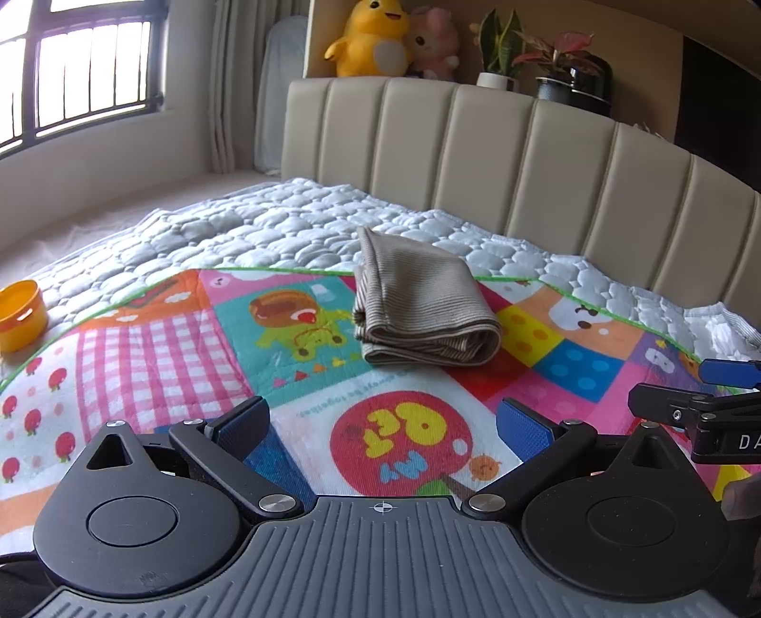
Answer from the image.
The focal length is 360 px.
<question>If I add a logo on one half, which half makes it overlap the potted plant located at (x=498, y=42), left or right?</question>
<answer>right</answer>
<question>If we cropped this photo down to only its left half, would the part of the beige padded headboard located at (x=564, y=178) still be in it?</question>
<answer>no</answer>
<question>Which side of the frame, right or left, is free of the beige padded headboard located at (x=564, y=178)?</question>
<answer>left</answer>
